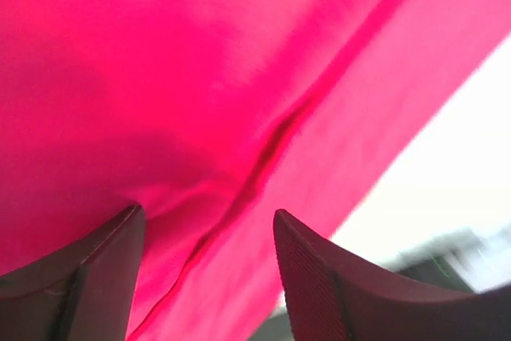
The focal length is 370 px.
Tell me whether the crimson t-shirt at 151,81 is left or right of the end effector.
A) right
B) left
B
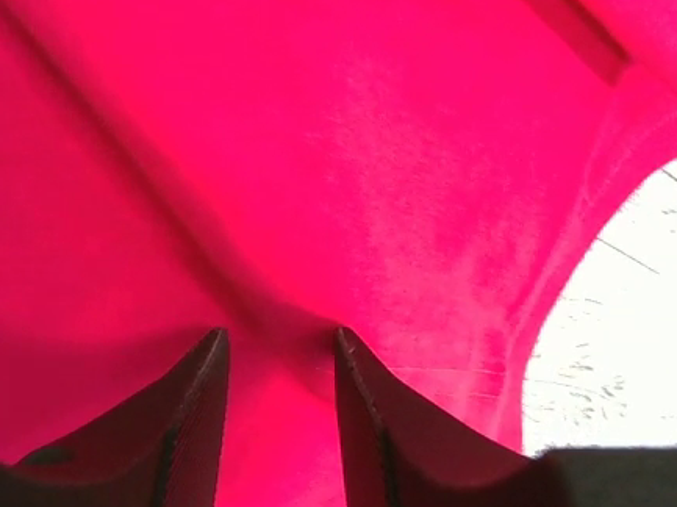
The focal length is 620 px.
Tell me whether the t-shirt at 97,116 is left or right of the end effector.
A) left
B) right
A
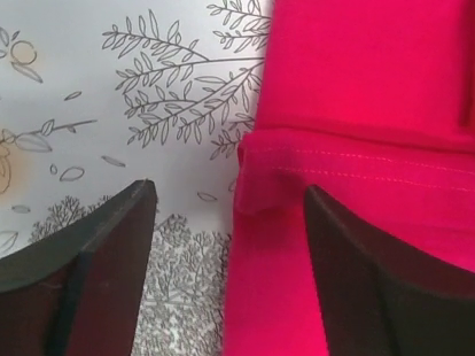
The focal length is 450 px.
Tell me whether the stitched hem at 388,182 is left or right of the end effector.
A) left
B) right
B
